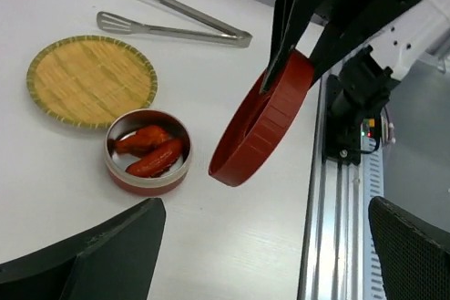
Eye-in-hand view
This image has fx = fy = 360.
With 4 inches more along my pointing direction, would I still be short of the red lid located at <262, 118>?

no

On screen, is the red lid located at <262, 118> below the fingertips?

no

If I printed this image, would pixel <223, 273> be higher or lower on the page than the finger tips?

lower

